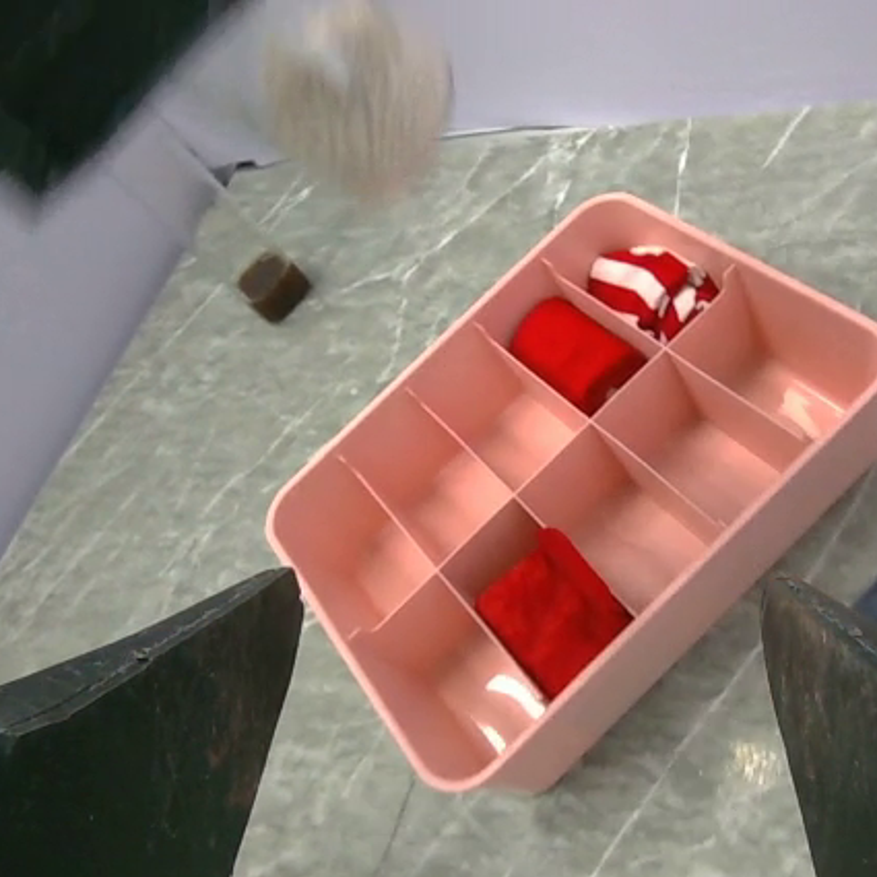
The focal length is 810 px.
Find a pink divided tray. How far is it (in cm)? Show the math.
Position in the image: (748, 424)
Opposite edges: (364, 690), (781, 272)
Span in pixels = √((781 - 364)² + (690 - 272)²) = 590 px
Actual span ≈ 30.5 cm
Depth = focal length × actual span / span in pixels = 810 × 30.5 / 590 = 41.9 cm
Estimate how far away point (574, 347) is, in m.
0.50
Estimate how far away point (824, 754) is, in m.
0.11
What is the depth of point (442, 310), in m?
0.65
